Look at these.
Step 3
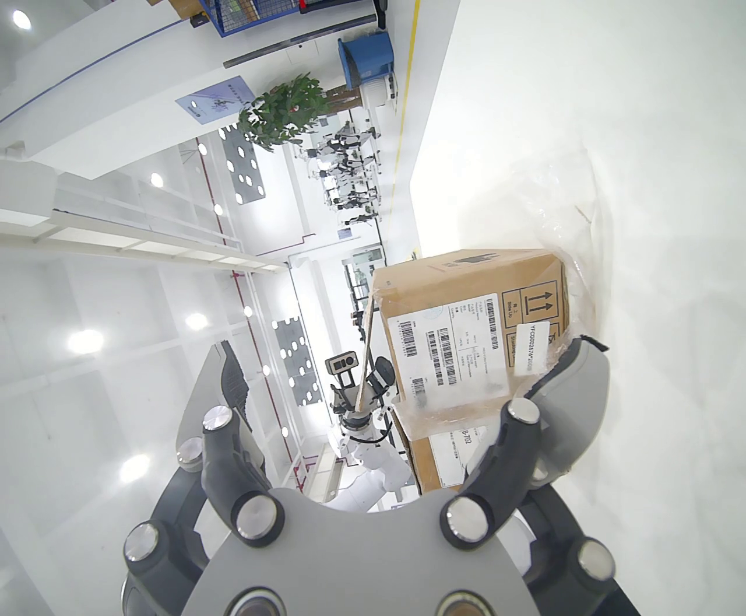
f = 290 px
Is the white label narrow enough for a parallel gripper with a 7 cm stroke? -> yes
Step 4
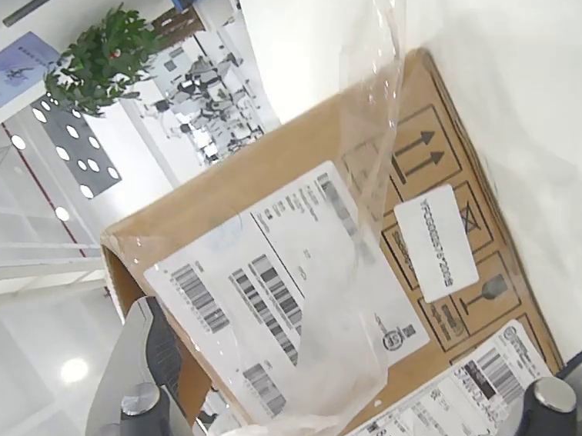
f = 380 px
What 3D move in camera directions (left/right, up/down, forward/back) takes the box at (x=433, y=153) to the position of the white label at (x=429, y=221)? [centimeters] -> 0.2 cm to the left / 3.5 cm down / 0.1 cm forward
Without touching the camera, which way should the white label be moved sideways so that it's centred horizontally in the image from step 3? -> left
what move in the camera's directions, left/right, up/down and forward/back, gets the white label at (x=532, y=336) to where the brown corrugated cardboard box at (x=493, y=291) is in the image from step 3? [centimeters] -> 3.9 cm to the left / 3.9 cm up / 1.0 cm back
